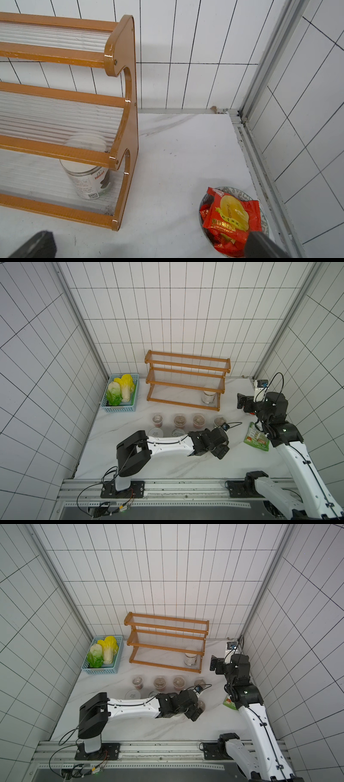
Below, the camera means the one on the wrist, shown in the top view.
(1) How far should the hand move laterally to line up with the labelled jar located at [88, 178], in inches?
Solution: 4.4 to the left
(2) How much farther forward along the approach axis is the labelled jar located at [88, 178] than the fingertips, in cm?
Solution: 21.6
